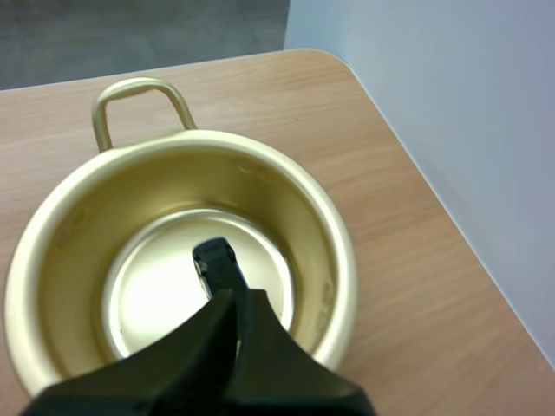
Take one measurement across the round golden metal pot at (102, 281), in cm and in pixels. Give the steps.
Actual size ~ 15.7 cm
Opposite edges: (19, 241), (338, 214)
Size in the image = sqrt((338 - 19)**2 + (241 - 214)**2) = 320 px
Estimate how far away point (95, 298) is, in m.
0.20
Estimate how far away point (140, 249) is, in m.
0.22
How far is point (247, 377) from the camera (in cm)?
5.8
